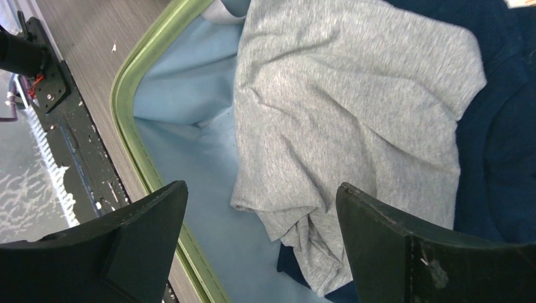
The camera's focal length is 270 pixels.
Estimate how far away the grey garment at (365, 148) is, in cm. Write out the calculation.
Actual span ≈ 20.0 cm
Edges: (238, 145), (456, 151)
Span in pixels = sqrt((456 - 238)^2 + (151 - 145)^2) = 218 px
Distance from the camera = focal length * actual span / span in pixels = 270 * 20.0 / 218 = 24.8 cm
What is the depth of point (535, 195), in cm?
20.7
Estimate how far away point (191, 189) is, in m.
0.272
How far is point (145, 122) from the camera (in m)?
0.283
